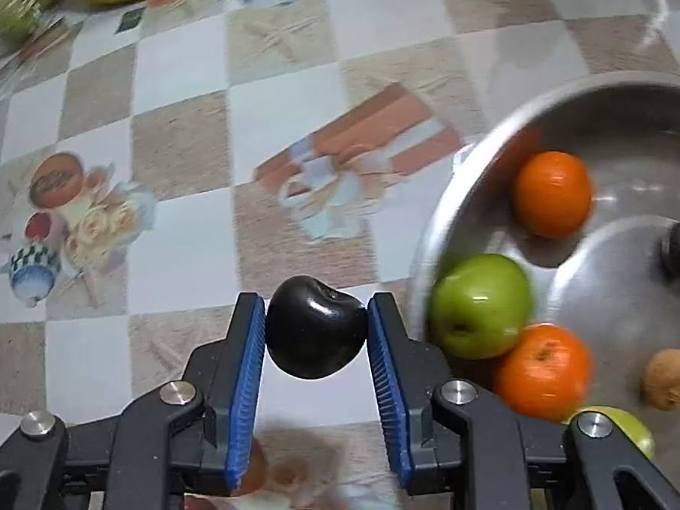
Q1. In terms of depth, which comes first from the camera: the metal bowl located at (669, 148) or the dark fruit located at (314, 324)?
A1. dark fruit

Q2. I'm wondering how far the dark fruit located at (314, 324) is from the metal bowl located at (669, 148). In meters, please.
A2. 0.194

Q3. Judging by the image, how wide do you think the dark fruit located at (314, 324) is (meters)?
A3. 0.026

